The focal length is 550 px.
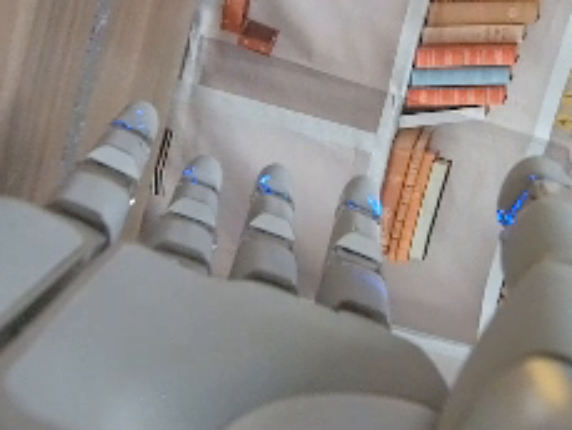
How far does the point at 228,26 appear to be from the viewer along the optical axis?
0.516 metres

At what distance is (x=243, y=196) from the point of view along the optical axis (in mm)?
563

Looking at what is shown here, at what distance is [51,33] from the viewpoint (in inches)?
8.50

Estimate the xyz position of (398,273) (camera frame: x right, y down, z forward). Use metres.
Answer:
(0.119, 0.055, 0.594)

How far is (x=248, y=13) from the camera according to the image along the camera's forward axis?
0.514 meters

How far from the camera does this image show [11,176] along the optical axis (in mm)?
222

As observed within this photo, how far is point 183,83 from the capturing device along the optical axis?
20.89 inches

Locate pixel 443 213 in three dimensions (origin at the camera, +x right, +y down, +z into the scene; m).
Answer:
(0.164, -0.003, 0.577)

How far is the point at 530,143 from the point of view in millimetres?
557

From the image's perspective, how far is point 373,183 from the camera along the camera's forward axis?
0.565 metres

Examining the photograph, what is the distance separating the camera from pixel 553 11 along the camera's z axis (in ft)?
1.698

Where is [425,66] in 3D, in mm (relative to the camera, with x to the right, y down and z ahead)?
(138, -137, 533)
